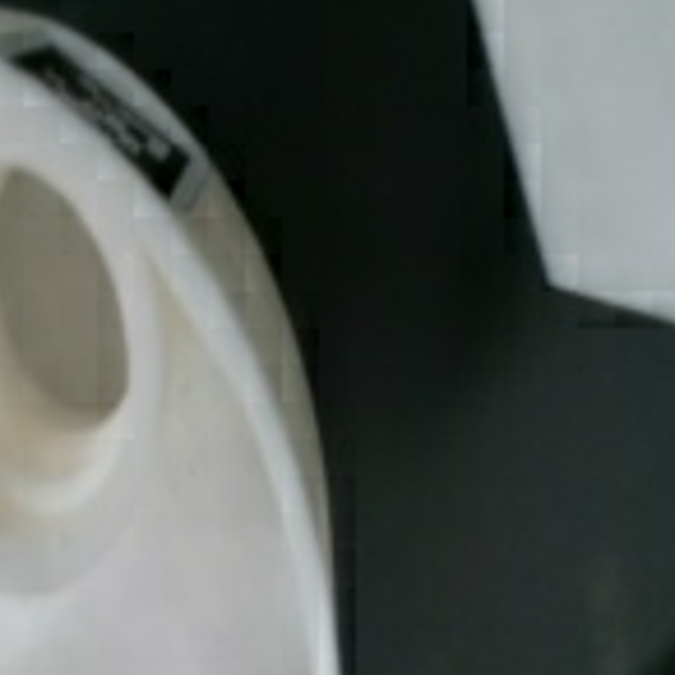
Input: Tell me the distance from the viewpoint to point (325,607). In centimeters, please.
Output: approx. 9.3 cm
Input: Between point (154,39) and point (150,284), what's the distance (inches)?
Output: approx. 1.2 in
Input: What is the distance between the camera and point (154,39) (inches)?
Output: approx. 4.2 in
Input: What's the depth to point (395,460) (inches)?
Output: approx. 4.7 in
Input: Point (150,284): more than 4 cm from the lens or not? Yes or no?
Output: yes
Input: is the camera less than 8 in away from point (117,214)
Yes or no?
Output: yes
